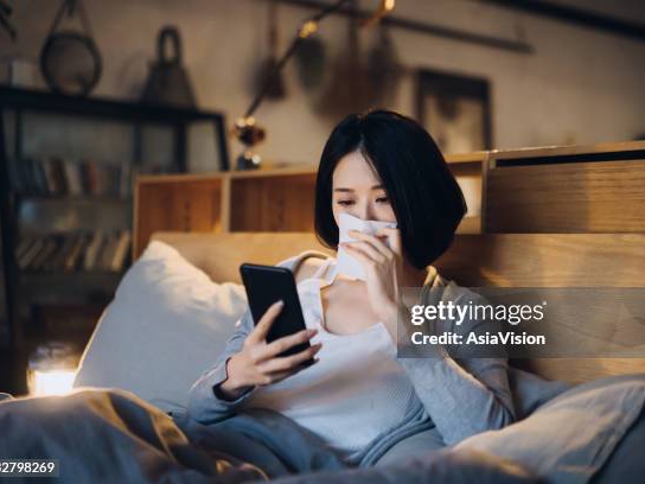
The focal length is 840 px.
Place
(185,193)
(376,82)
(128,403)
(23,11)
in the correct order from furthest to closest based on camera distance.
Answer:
(376,82), (23,11), (185,193), (128,403)

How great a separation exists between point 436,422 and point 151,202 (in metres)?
1.88

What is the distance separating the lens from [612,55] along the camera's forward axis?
598cm

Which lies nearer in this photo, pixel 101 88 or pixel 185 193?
pixel 185 193

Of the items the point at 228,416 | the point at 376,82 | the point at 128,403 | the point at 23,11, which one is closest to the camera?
the point at 128,403

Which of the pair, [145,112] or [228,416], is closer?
[228,416]

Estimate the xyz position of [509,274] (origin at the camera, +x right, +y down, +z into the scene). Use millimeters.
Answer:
(349, 61, 1573)

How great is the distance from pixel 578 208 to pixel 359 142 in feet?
1.44

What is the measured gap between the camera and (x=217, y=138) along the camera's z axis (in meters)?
4.03

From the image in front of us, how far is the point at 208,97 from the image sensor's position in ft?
14.2

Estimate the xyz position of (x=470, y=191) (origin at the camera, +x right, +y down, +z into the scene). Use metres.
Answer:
(0.87, -0.30, 4.97)

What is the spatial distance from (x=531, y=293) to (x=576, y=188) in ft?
0.71

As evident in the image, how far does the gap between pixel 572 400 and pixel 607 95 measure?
5.24 m

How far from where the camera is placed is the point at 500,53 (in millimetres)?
5366

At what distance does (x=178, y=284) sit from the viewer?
1987mm

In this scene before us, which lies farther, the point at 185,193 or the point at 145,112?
the point at 145,112

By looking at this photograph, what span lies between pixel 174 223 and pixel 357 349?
172 centimetres

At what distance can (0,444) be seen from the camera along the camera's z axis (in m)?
1.11

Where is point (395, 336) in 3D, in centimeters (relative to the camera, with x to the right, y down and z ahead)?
(11, 15, 130)

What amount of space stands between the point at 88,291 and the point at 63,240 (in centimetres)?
24

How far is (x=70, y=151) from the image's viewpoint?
3841 millimetres

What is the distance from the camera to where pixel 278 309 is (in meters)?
1.24

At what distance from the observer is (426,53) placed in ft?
16.5
